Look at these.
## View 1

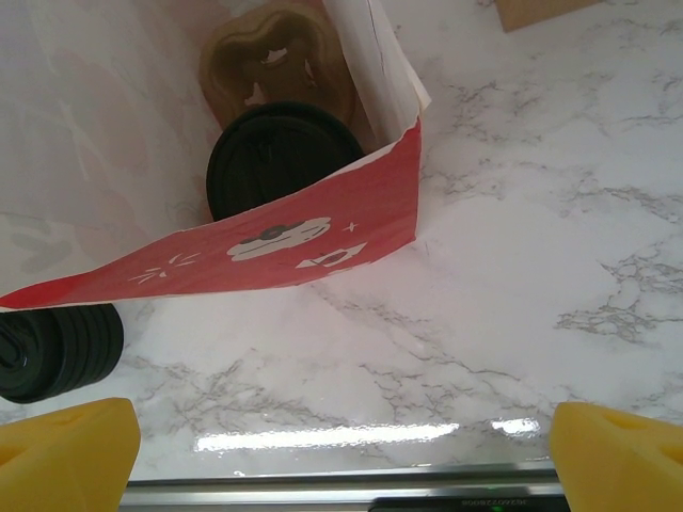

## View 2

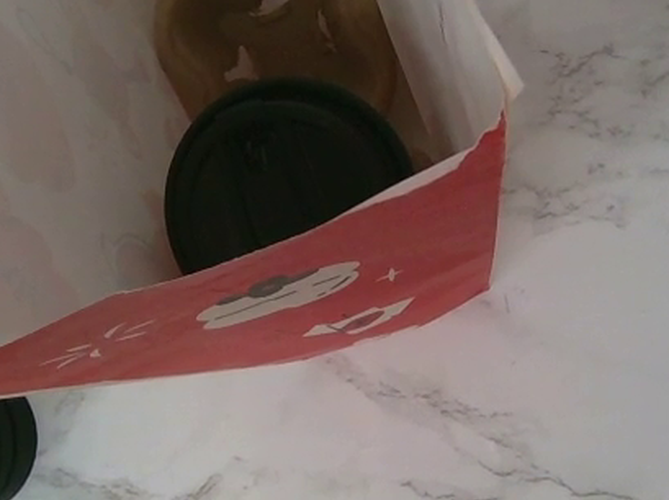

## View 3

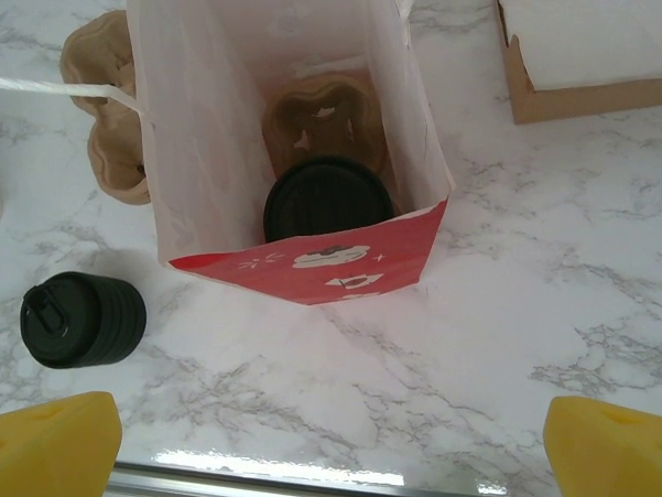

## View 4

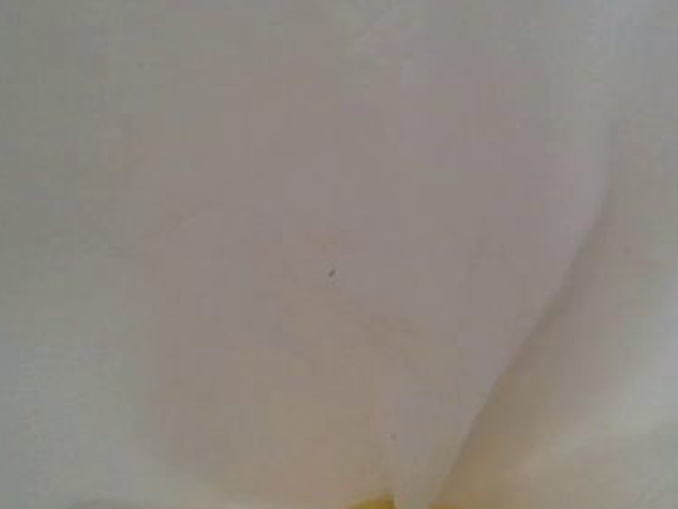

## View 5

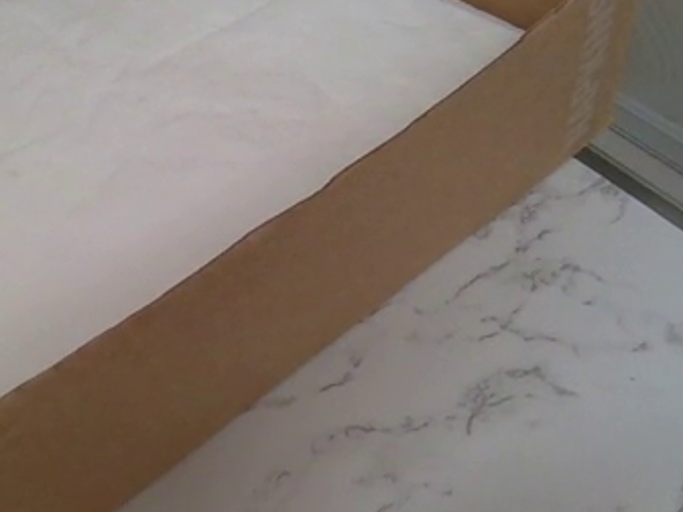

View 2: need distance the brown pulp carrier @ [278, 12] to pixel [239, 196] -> 6.6 inches or so.
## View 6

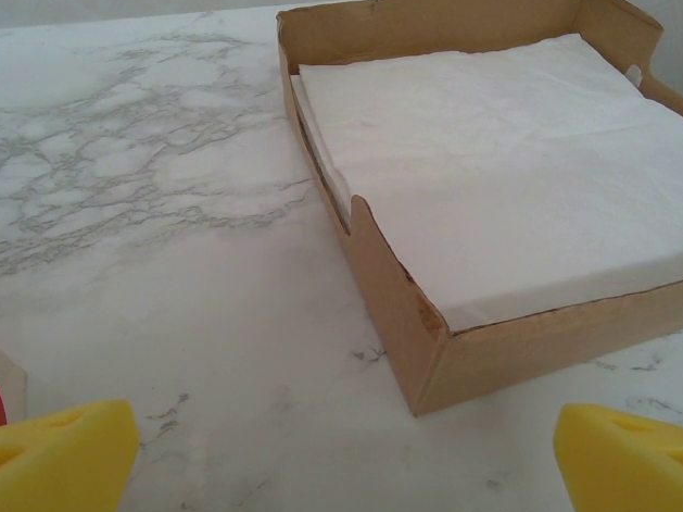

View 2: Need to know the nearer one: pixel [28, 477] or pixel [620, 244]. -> Pixel [620, 244] is closest.
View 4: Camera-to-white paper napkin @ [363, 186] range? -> Around 3.1 inches.
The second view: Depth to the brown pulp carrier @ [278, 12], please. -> 13.8 inches.
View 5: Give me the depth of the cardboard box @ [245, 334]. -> 6.6 inches or so.
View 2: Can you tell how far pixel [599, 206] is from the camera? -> Its depth is about 12.6 inches.
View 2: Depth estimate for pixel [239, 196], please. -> 8.6 inches or so.
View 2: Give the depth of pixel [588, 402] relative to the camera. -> 12.2 inches from the camera.
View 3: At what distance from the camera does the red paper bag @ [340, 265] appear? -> About 9.4 inches from the camera.
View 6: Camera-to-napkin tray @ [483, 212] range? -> It's roughly 7.2 inches from the lens.
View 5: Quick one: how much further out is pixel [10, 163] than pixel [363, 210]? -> Roughly 2.0 inches.
